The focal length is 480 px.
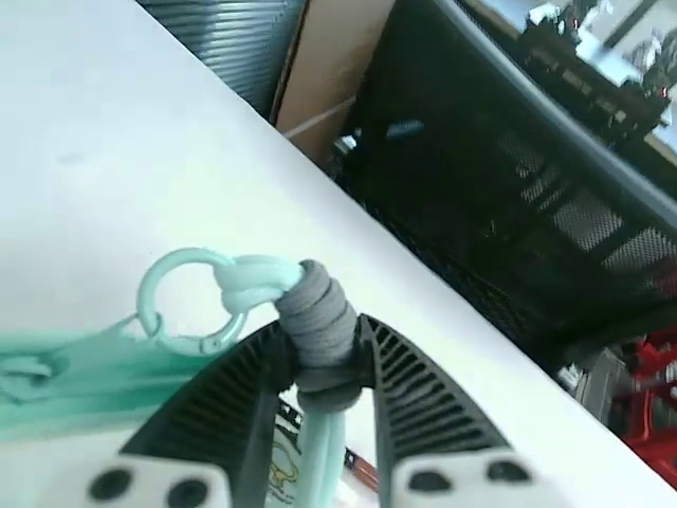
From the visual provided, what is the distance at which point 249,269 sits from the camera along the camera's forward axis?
0.123m

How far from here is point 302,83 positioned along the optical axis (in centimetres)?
133.0

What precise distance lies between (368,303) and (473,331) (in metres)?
0.130

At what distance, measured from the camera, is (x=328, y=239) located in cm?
49.9

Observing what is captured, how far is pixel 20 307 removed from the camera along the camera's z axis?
313 millimetres

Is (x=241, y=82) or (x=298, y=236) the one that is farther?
(x=241, y=82)

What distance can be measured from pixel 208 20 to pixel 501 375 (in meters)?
0.906

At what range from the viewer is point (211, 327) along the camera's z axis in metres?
0.370

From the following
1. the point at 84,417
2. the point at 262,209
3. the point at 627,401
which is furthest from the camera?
the point at 627,401

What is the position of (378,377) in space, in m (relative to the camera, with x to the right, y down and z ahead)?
(0.006, 0.028, 0.108)

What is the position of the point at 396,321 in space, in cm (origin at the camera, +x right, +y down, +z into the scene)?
(4.5, 6.6, 47.1)

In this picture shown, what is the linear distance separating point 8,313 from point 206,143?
259mm

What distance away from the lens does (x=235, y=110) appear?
564mm

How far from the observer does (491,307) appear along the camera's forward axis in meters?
0.706

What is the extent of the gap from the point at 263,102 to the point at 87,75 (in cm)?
81.9

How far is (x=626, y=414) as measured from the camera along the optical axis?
5.259 feet

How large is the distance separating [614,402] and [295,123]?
1.414m

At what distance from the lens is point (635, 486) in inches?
19.11

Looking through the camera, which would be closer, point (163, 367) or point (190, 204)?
point (163, 367)

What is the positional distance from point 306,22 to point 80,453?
43.46 inches

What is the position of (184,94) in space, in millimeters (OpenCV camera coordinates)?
(-186, -179, 536)

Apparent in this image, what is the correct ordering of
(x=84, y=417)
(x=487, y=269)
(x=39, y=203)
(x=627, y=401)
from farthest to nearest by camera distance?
(x=627, y=401), (x=487, y=269), (x=39, y=203), (x=84, y=417)

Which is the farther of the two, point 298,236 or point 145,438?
point 298,236
